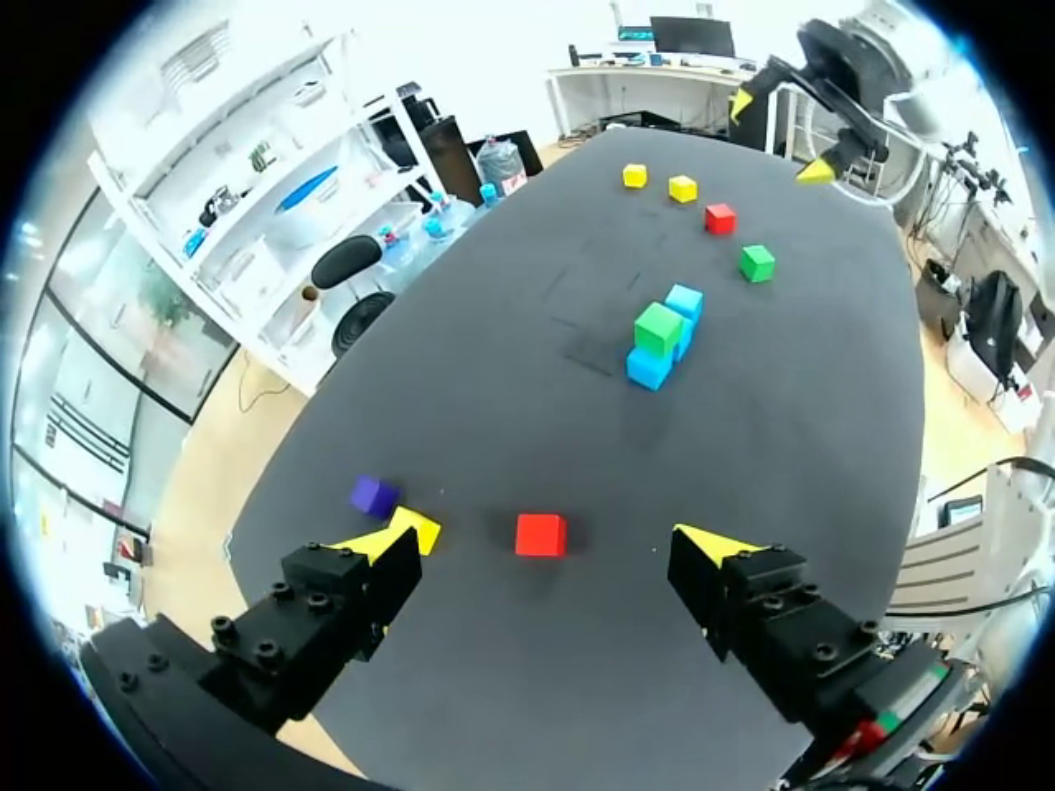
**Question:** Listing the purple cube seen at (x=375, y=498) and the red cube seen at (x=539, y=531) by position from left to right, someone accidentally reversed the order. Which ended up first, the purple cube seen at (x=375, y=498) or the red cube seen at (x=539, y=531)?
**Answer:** the red cube

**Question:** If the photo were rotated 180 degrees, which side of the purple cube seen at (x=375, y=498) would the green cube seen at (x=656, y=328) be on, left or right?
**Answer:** left

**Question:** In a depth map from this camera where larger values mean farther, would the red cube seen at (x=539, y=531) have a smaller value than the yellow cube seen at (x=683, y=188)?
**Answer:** yes

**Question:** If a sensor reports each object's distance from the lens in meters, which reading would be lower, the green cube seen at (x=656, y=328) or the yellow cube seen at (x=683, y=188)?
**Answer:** the green cube

